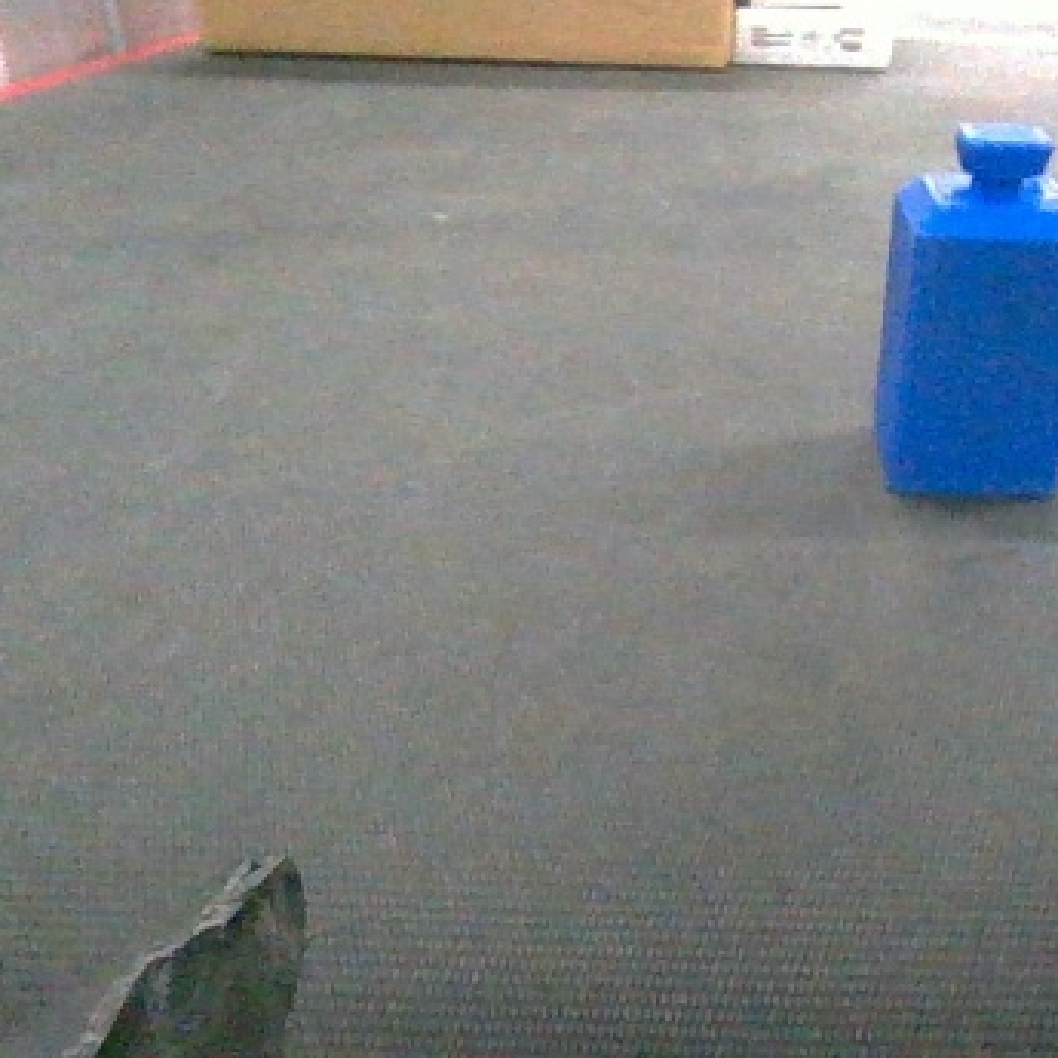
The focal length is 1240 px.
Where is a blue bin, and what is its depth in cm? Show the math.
Location: (995, 253)
Edges: (972, 494), (1009, 124)
Size in the image = √((1009 − 972)² + (494 − 124)²) = 372 px
Actual size ≈ 9.3 cm
Distance = focal length × actual size / size in the image = 1240 × 9.3 / 372 = 31.0 cm
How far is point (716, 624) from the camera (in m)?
0.280
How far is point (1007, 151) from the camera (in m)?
0.300
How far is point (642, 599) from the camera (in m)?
0.288
